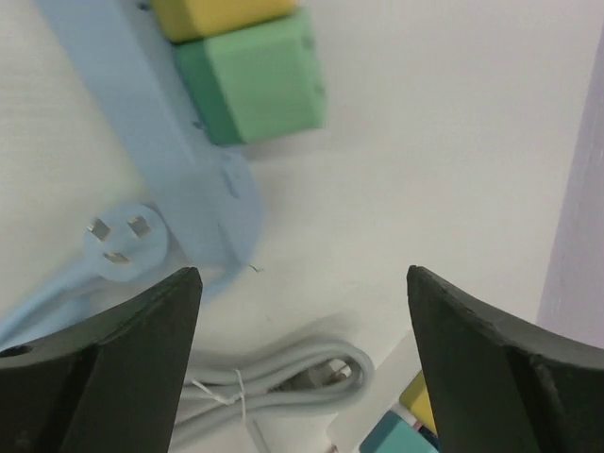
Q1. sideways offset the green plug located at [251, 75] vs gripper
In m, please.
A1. Approximately 0.018 m left.

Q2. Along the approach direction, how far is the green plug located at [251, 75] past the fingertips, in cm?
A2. Looks like 4.9 cm.

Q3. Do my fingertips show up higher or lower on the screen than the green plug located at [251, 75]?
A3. In the 2D image, the fingertips appear lower than the green plug located at [251, 75].

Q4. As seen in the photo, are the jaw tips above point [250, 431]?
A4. Yes.

